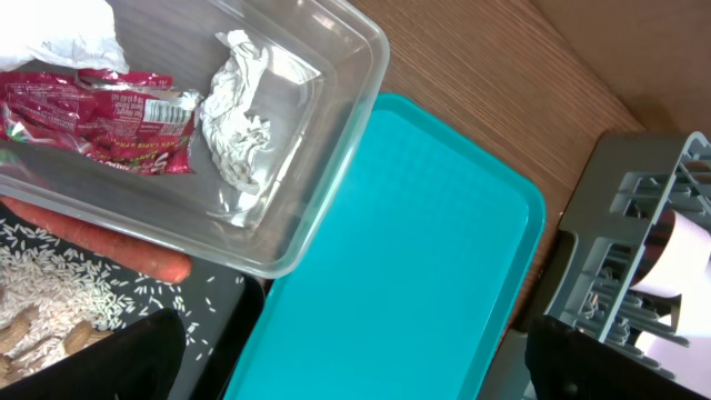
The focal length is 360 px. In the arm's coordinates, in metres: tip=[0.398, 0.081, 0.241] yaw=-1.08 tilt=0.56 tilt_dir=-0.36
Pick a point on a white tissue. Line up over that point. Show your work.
White tissue: pixel (67, 32)
Spot straight below the gripper: (235, 213)
Offset right in the image: about -0.107 m
Offset up in the image: about 0.127 m
Image right, in the arm's axes = (cos(yaw), sin(yaw)) = (cos(-1.08), sin(-1.08)) = (0.471, -0.882)
Image up, in the arm's axes = (-sin(yaw), cos(yaw)) = (0.882, 0.471)
Move = offset right * image right + offset up * image up = -0.107 * (0.471, -0.882) + 0.127 * (0.882, 0.471) = (0.062, 0.154) m
Target = tip + move = (0.398, 0.081) + (0.062, 0.154) = (0.460, 0.235) m
Distance to move = sqrt(0.062^2 + 0.154^2) = 0.166 m
Lined up already (within 0.02 m)? 0.166 >= 0.02, so no
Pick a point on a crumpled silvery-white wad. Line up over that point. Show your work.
Crumpled silvery-white wad: pixel (246, 117)
Spot straight below the gripper: (235, 213)
Offset right in the image: about 0.007 m
Offset up in the image: about 0.080 m
Image right, in the arm's axes = (cos(yaw), sin(yaw)) = (cos(-1.08), sin(-1.08)) = (0.471, -0.882)
Image up, in the arm's axes = (-sin(yaw), cos(yaw)) = (0.882, 0.471)
Move = offset right * image right + offset up * image up = 0.007 * (0.471, -0.882) + 0.080 * (0.882, 0.471) = (0.074, 0.032) m
Target = tip + move = (0.398, 0.081) + (0.074, 0.032) = (0.472, 0.113) m
Distance to move = sqrt(0.074^2 + 0.032^2) = 0.081 m
Lined up already (within 0.02 m)? 0.081 >= 0.02, so no
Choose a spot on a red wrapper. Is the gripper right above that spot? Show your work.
Red wrapper: pixel (100, 117)
Spot straight below the gripper: (235, 213)
Offset right in the image: about -0.093 m
Offset up in the image: about 0.075 m
Image right, in the arm's axes = (cos(yaw), sin(yaw)) = (cos(-1.08), sin(-1.08)) = (0.471, -0.882)
Image up, in the arm's axes = (-sin(yaw), cos(yaw)) = (0.882, 0.471)
Move = offset right * image right + offset up * image up = -0.093 * (0.471, -0.882) + 0.075 * (0.882, 0.471) = (0.022, 0.117) m
Target = tip + move = (0.398, 0.081) + (0.022, 0.117) = (0.420, 0.198) m
Distance to move = sqrt(0.022^2 + 0.117^2) = 0.119 m
Lined up (within 0.02 m)? 0.119 >= 0.02, so no
